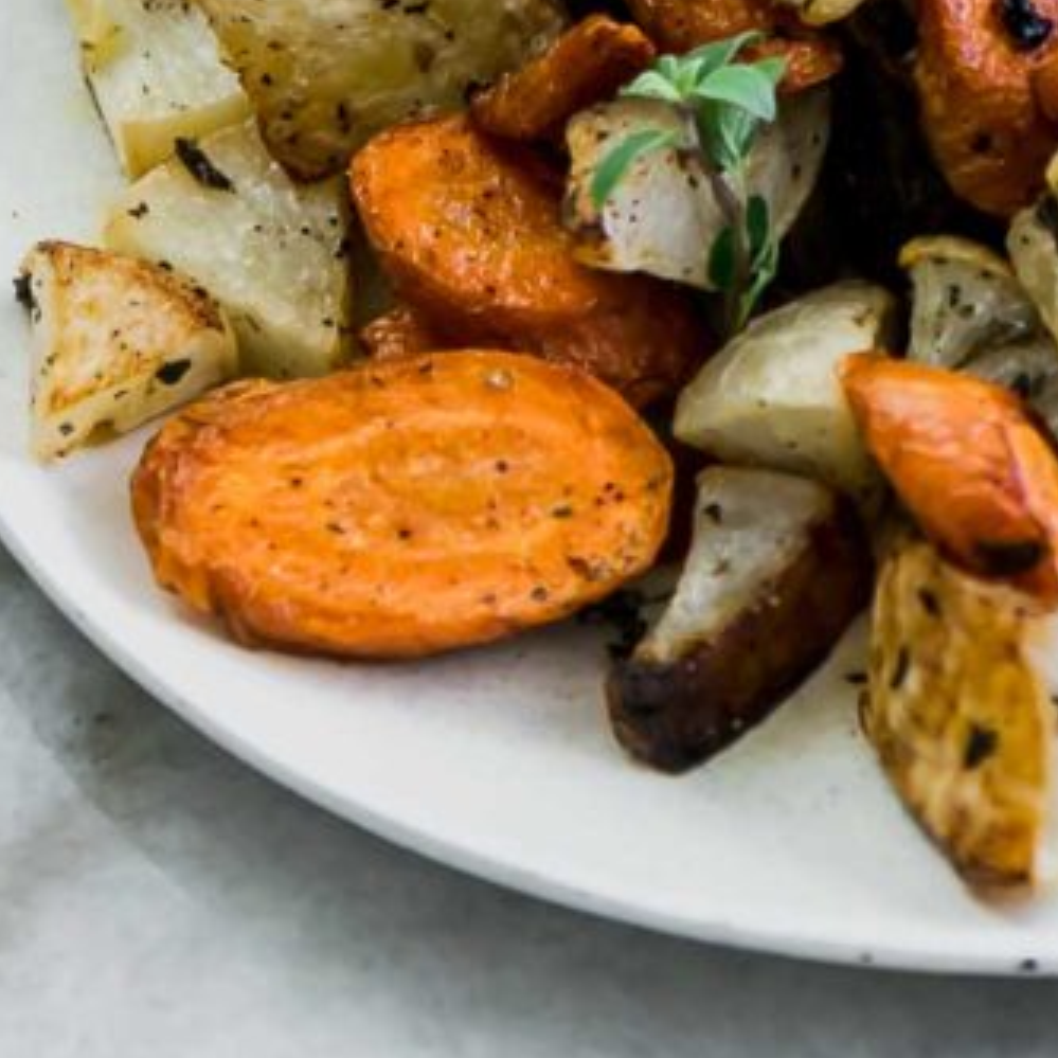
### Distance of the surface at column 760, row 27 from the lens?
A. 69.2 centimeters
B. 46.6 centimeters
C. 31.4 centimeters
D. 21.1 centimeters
B

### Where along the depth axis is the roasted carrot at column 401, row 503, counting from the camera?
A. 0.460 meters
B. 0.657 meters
A

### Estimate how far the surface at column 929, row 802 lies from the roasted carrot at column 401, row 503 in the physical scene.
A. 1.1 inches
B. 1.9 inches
B

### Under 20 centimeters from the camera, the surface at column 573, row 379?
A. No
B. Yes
A

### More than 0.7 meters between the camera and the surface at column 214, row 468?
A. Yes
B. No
B

